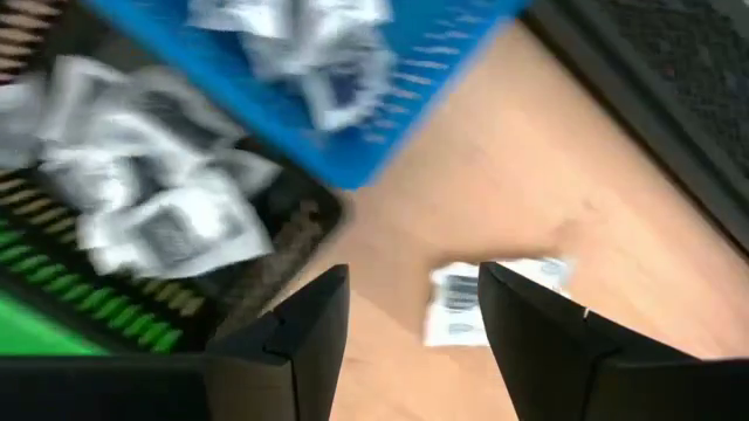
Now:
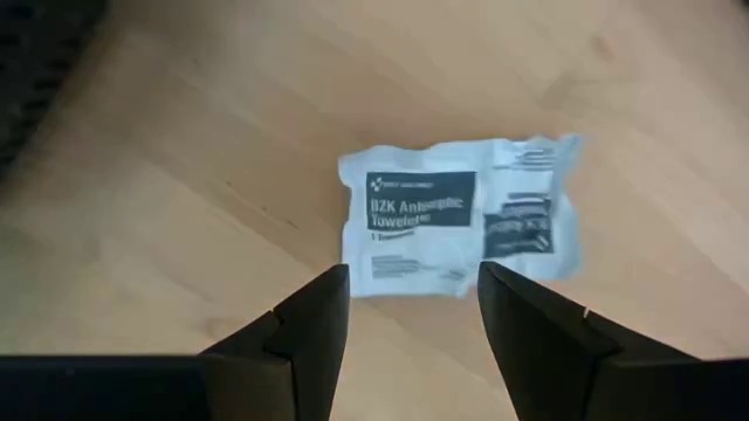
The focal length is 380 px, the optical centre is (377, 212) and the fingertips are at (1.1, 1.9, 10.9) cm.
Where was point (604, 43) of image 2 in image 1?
[591, 205]
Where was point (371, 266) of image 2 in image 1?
[447, 329]
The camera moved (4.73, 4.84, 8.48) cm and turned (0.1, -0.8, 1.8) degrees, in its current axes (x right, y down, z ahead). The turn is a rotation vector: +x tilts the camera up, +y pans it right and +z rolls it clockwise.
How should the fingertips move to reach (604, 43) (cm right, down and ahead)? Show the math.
Same point in image 1: (591, 205)
Lens distortion: small
Corrected for the turn = (591, 205) rotated by (-0.1, 0.8, -1.8) degrees = (598, 199)
Shift in y = 199 - 43 = 156 px
Pixels from centre = 199 - 212 = -13 px
Depth = (focal length * move down - pixels from centre * move ahead) / shift = (380 * 4.84 - (-13) * 8.48) / 156 = (1839.2 - (-110.24)) / 156 = 1949.44 / 156 = 12.5 cm
Right of the camera = (x - centre x) * depth / focal length = (604 - 377) * 12.5 / 380 = 7.5 cm
Down from the camera = (y - centre y) * depth / focal length = (43 - 212) * 12.5 / 380 = -5.6 cm
From the fingertips = (right, down, depth) - fingertips = (7.5, -5.6, 12.5) - (1.1, 1.9, 10.9) = (6.4, -7.5, 1.6) cm
Between the fingers? no
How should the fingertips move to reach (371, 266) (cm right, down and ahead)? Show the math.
Same point in image 1: (447, 329)
Lens distortion: small
Corrected for the turn = (447, 329) rotated by (-0.1, 0.8, -1.8) degrees = (456, 328)
Shift in x = 456 - 371 = 85 px
Pixels from centre = 456 - 377 = 79 px
Depth = (focal length * move right - pixels from centre * move ahead) / shift = (380 * 4.73 - 79 * 8.48) / 85 = (1797.4 - 669.92) / 85 = 1127.48 / 85 = 13.3 cm
Right of the camera = (x - centre x) * depth / focal length = (371 - 377) * 13.3 / 380 = -0.2 cm
Down from the camera = (y - centre y) * depth / focal length = (266 - 212) * 13.3 / 380 = 1.9 cm
From the fingertips = (right, down, depth) - fingertips = (-0.2, 1.9, 13.3) - (1.1, 1.9, 10.9) = (-1.3, 0.0, 2.4) cm
Between the fingers? no
